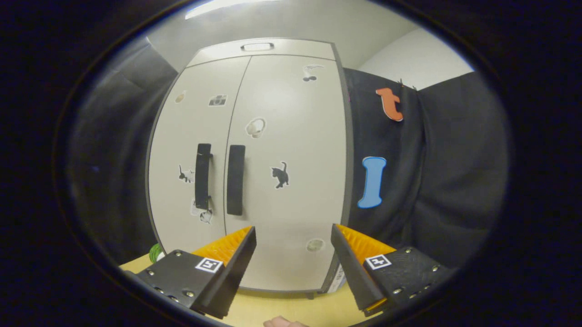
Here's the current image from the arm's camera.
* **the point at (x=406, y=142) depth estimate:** 25.0 inches.
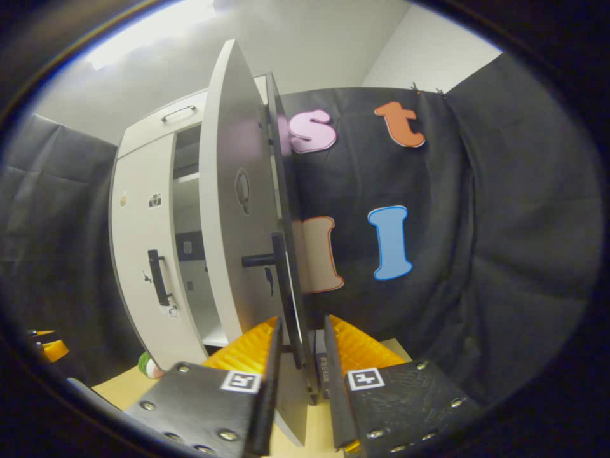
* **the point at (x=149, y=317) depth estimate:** 14.0 inches.
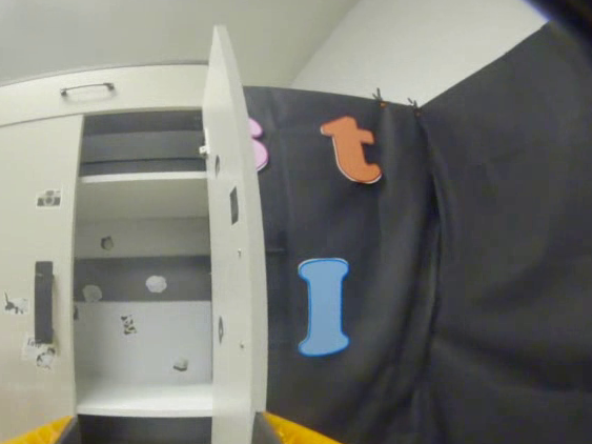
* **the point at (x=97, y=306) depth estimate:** 25.7 inches.
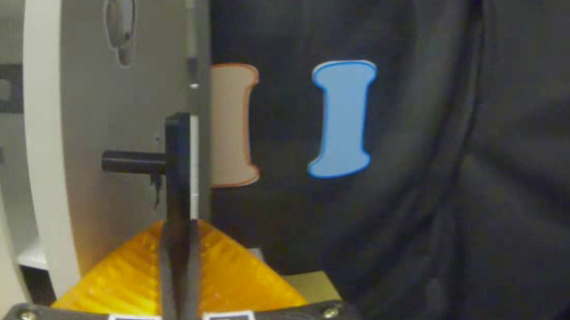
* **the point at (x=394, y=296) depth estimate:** 38.4 inches.
